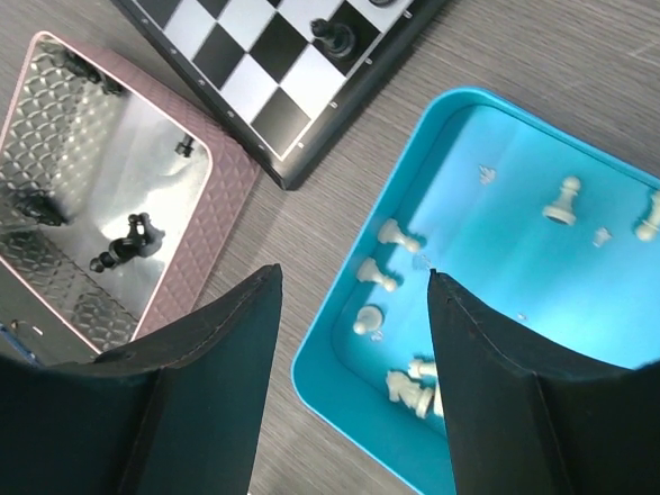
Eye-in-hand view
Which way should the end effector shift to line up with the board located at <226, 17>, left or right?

left

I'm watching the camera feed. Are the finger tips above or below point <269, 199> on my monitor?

below

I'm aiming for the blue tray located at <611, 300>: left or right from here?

right

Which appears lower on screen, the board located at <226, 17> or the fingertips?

the fingertips

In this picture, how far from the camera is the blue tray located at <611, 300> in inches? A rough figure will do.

9 inches

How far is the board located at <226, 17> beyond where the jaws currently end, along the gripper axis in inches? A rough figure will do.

8 inches

